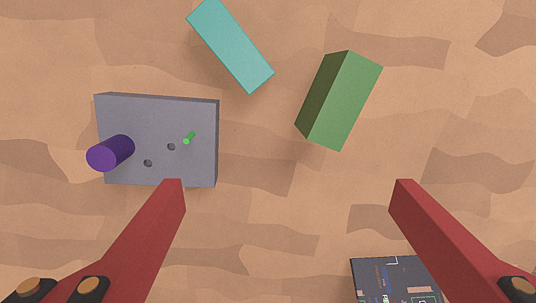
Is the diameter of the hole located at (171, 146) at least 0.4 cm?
yes
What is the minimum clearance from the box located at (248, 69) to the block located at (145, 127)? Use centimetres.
2.2
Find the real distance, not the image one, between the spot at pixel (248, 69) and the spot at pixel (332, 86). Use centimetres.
5.9
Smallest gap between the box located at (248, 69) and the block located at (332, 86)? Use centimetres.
3.3
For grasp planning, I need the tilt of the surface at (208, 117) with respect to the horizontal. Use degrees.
0
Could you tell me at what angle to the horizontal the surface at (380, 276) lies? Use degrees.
45
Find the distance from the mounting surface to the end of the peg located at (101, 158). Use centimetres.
2.8
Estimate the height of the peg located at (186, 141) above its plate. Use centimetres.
2.1
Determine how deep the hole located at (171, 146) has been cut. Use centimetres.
0.5
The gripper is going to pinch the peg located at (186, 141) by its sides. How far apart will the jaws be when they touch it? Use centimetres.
0.4
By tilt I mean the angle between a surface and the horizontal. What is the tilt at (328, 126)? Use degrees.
0
